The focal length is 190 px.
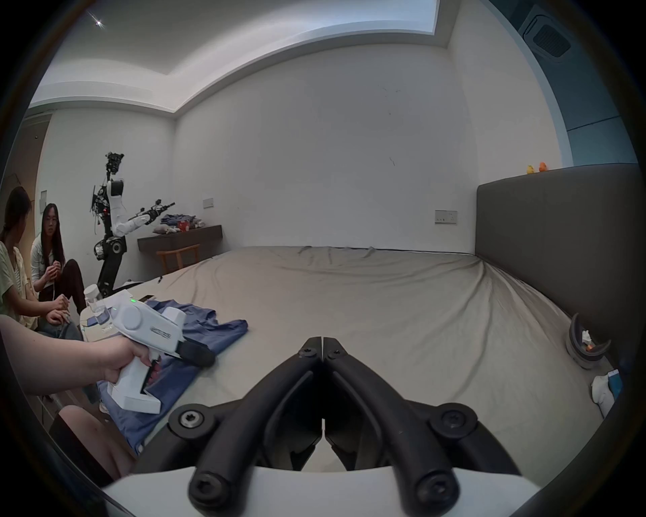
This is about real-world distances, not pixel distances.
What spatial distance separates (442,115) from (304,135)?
42.44 inches

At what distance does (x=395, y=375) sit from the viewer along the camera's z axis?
0.30 metres

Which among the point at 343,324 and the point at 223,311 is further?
the point at 223,311

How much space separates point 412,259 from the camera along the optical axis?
1044mm

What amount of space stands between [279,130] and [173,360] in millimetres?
1676

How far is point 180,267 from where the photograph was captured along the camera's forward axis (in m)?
1.31

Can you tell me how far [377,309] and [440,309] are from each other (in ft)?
0.65

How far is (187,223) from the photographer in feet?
4.73

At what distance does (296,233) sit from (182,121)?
2.29 metres

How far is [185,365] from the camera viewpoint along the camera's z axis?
294 mm

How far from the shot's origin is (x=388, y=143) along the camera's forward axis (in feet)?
3.78

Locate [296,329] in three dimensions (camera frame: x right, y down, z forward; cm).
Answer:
(-6.8, 18.3, 47.0)

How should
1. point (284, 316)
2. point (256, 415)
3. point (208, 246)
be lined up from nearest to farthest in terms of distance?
1. point (256, 415)
2. point (284, 316)
3. point (208, 246)

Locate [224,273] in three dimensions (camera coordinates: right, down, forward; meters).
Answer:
(-0.532, 0.078, 0.948)

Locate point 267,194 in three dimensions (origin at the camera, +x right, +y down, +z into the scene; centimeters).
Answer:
(-46.7, -55.1, 152.0)

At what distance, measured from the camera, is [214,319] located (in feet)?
1.62

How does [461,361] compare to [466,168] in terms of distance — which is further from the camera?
[466,168]

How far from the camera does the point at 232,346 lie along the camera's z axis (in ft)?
1.30

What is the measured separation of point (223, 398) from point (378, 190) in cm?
137.7

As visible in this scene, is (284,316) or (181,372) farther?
(284,316)

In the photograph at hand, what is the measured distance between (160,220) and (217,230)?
0.66 metres

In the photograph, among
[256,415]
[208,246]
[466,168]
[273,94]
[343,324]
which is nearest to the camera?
[256,415]

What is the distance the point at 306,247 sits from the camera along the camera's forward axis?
1491 mm
